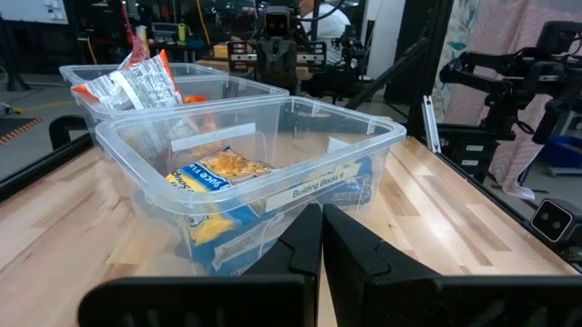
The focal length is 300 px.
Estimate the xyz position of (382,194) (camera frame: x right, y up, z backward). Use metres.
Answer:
(0.153, -0.050, -0.508)

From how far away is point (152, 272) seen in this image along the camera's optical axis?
12.12 inches

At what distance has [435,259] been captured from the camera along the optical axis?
1.204 ft

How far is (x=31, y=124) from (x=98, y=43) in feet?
5.198

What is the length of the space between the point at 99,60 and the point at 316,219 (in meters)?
5.065

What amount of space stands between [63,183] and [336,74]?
7.037 ft

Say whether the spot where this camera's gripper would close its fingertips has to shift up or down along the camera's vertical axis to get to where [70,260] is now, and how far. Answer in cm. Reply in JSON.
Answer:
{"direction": "down", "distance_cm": 8.4}

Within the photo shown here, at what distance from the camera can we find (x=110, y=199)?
0.429 meters

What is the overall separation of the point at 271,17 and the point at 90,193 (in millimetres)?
413

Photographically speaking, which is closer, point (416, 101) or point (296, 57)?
point (296, 57)

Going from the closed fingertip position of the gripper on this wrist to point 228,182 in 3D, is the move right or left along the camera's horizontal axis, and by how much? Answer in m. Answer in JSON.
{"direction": "left", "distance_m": 0.074}

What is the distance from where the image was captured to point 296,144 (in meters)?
0.442

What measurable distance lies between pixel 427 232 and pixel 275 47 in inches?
15.40

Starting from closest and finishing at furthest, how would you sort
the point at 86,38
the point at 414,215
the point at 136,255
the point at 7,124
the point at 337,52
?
the point at 136,255, the point at 414,215, the point at 337,52, the point at 7,124, the point at 86,38

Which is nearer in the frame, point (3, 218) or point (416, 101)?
point (3, 218)

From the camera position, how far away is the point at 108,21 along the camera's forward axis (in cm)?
385.3

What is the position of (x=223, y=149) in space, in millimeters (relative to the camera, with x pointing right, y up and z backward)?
(-90, 21, -375)

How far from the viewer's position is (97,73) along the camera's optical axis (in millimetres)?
552

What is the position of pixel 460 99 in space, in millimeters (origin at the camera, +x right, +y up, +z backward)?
(1868, 743, -3273)

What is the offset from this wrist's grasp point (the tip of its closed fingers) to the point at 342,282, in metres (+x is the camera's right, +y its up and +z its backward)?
(0.003, -0.011, 0.033)

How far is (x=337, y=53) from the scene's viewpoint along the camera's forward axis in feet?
7.427

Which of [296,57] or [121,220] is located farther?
[296,57]

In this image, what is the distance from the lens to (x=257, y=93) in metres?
0.509

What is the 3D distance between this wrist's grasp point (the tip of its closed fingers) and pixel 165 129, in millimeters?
267

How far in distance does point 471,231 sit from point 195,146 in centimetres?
40.5

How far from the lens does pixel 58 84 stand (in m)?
4.330

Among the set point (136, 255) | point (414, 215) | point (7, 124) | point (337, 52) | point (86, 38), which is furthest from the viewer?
point (86, 38)
